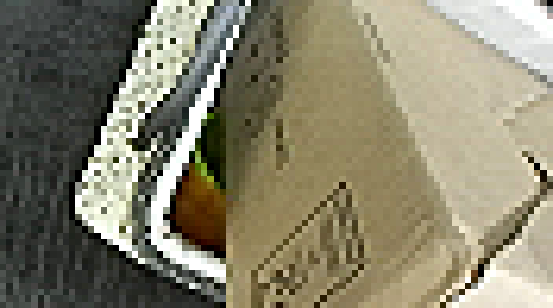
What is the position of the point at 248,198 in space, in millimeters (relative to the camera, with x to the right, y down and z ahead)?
(-17, 26, 334)

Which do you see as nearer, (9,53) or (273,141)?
(273,141)

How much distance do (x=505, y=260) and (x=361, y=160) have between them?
80 mm

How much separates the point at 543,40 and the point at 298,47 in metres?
0.219

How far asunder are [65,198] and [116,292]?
9.3 cm

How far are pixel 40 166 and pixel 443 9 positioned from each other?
345 millimetres

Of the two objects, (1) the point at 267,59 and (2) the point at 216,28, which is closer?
(2) the point at 216,28

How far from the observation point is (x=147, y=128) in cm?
32.0

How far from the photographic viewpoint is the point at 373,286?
0.216 m

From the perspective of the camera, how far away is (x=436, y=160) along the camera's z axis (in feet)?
0.767

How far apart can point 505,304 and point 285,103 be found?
18.3cm

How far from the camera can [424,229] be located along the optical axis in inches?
8.25

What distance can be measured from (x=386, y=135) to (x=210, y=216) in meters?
0.178

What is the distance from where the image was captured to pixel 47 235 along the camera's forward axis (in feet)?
1.449

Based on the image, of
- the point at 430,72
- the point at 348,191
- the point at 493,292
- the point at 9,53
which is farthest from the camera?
the point at 9,53

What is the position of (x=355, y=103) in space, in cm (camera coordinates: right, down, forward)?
(3.7, -2.5, 28.6)

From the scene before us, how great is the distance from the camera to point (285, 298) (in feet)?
0.844

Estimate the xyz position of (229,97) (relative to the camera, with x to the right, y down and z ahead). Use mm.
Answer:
(-37, -44, 438)

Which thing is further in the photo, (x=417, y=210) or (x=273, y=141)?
(x=273, y=141)

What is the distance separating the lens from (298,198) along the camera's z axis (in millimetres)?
288

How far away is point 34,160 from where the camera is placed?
438 millimetres

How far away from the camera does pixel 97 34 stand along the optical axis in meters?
0.465

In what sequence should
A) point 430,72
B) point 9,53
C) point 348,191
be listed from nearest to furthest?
point 348,191 < point 430,72 < point 9,53
